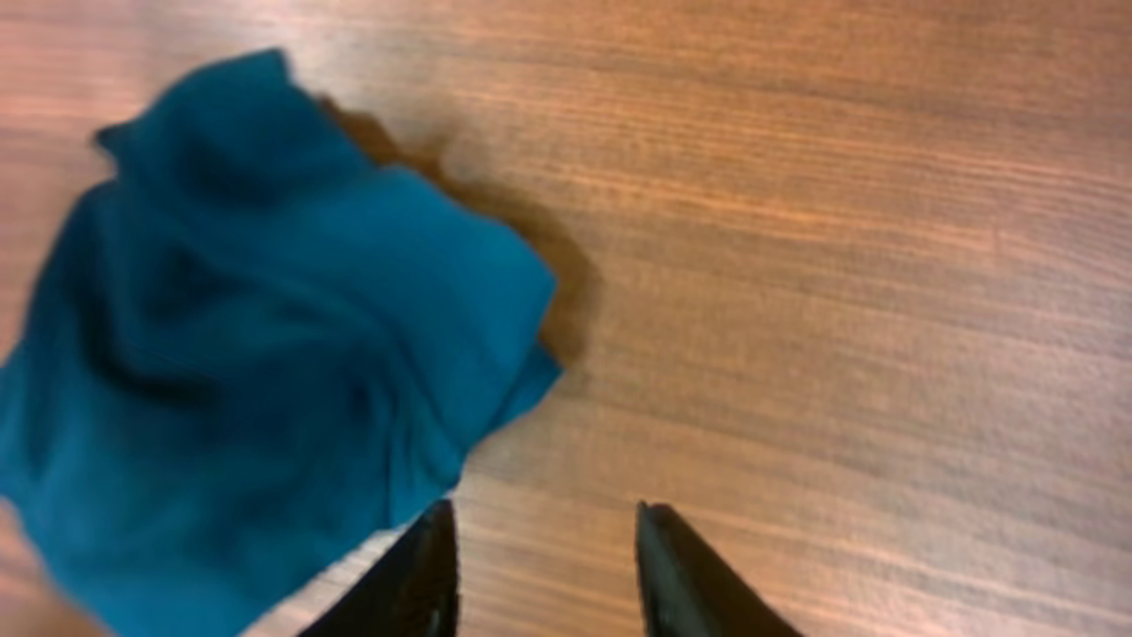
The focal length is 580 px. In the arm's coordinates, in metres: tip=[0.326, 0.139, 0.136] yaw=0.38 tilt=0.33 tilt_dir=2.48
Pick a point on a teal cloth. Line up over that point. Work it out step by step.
Teal cloth: at (276, 354)
Where the gripper would land: (623, 351)
Offset right in the image ≈ -0.144 m
Offset up in the image ≈ -0.003 m
Image right, in the arm's axes = (cos(yaw), sin(yaw)) = (cos(0.38), sin(0.38)) = (0.929, 0.371)
Image up, in the arm's axes = (-sin(yaw), cos(yaw)) = (-0.371, 0.929)
Move = offset right · image right + offset up · image up = -0.144 · (0.929, 0.371) + (-0.003) · (-0.371, 0.929) = (-0.133, -0.056) m
Goal = tip + move = (0.326, 0.139) + (-0.133, -0.056) = (0.193, 0.083) m
Length of the move = √((-0.133)² + (-0.056)²) = 0.144 m
Lined up before moving (within 0.02 m)? 0.144 ≥ 0.02, so no
